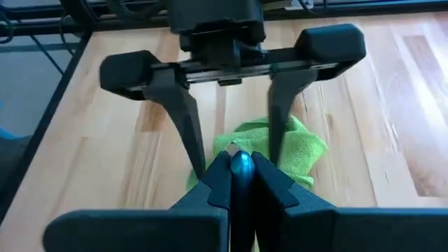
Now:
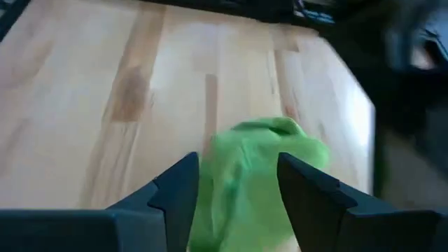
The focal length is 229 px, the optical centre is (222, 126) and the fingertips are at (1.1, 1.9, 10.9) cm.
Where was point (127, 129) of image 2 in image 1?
[153, 136]
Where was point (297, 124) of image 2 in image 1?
[297, 119]
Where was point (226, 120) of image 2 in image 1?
[232, 122]
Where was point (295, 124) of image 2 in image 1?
[294, 120]
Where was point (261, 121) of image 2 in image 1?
[260, 121]
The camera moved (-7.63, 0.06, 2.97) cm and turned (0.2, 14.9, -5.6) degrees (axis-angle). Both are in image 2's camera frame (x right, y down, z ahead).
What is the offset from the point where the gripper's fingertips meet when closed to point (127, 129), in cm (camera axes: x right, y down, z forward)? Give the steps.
Same point in image 1: (153, 136)
Lens distortion: small
Corrected for the turn = (153, 136) rotated by (-0.2, -14.9, 5.6) degrees = (80, 127)
Shift in x = 80 - 127 = -47 px
Pixels from centre = 80 - 222 = -142 px
Depth = (focal length * move right - pixels from centre * move ahead) / shift = (229 * (-7.63) - (-142) * 2.97) / (-47) = (-1747.27 - (-421.74)) / (-47) = -1325.53 / (-47) = 28.2 cm
Right of the camera = (x - centre x) * depth / focal length = (127 - 222) * 28.2 / 229 = -11.7 cm
Down from the camera = (y - centre y) * depth / focal length = (129 - 126) * 28.2 / 229 = 0.4 cm
From the fingertips = (right, down, depth) - fingertips = (-11.7, 0.4, 28.2) - (1.1, 1.9, 10.9) = (-12.8, -1.5, 17.3) cm
If I closed now, would that point be between the fingertips? no
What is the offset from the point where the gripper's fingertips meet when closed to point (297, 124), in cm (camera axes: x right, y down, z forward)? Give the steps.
Same point in image 1: (297, 119)
Lens distortion: small
Corrected for the turn = (297, 119) rotated by (-0.2, -14.9, 5.6) degrees = (235, 124)
Shift in x = 235 - 297 = -62 px
Pixels from centre = 235 - 222 = 13 px
Depth = (focal length * move right - pixels from centre * move ahead) / shift = (229 * (-7.63) - 13 * 2.97) / (-62) = (-1747.27 - 38.61) / (-62) = -1785.88 / (-62) = 28.8 cm
Right of the camera = (x - centre x) * depth / focal length = (297 - 222) * 28.8 / 229 = 9.4 cm
Down from the camera = (y - centre y) * depth / focal length = (124 - 126) * 28.8 / 229 = -0.3 cm
From the fingertips = (right, down, depth) - fingertips = (9.4, -0.3, 28.8) - (1.1, 1.9, 10.9) = (8.3, -2.2, 17.9) cm
If I closed now, would that point be between the fingertips? no
